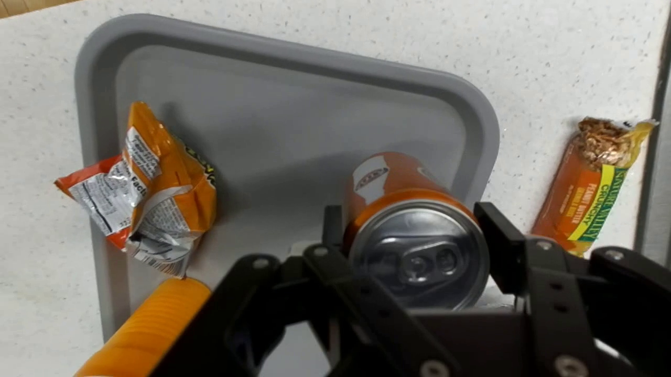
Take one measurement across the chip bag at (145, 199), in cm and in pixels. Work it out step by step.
True size: about 8.5 cm
Opposite edges: (108, 240), (193, 150)
Size in pixels = sqrt((193 - 108)^2 + (240 - 150)^2) = 124 px
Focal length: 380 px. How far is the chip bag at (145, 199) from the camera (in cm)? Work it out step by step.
Depth = focal length * true size / size in pixels = 380 * 8.5 / 124 = 26.0 cm
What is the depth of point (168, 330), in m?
0.299
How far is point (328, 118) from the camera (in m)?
0.290
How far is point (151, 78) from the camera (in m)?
0.280
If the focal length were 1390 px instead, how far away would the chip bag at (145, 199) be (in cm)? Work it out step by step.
Depth = focal length * true size / size in pixels = 1390 * 8.5 / 124 = 95.3 cm
